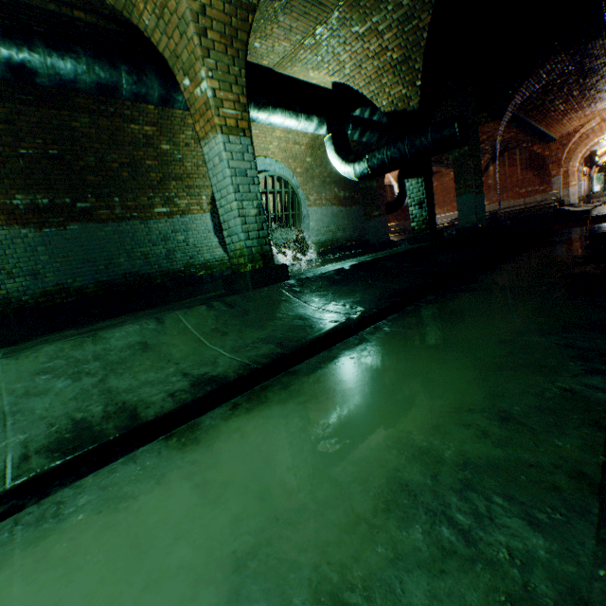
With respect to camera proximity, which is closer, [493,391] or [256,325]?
[493,391]

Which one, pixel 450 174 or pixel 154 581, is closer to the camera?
pixel 154 581

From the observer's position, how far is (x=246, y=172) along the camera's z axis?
12.1 ft

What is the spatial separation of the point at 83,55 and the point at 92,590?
6386 millimetres

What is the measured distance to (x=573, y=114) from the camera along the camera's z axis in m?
14.9

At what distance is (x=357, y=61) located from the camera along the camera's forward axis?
247 inches

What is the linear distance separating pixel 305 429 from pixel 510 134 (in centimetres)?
2090

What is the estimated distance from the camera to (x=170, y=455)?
4.70 ft

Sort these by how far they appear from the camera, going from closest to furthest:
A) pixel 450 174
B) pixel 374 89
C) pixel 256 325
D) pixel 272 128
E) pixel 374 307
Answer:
pixel 256 325
pixel 374 307
pixel 374 89
pixel 272 128
pixel 450 174

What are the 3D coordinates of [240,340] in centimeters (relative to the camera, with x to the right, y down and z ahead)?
(-53, 32, 260)

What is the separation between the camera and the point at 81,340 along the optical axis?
7.84 feet

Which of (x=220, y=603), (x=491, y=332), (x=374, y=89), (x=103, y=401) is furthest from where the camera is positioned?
(x=374, y=89)

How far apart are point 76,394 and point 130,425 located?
700 millimetres

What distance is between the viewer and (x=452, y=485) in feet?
3.21

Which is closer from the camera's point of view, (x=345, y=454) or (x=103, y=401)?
(x=345, y=454)

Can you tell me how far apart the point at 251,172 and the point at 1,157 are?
5.45 m

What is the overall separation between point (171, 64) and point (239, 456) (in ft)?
14.2

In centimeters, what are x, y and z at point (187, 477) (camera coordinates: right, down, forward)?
(-48, 73, 126)

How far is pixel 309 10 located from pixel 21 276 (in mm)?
7320

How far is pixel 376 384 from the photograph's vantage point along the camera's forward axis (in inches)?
68.5

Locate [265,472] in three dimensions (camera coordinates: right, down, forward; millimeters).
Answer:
(-149, 671, 1203)

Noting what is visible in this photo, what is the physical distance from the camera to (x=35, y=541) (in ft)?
3.53

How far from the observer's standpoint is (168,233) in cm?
787
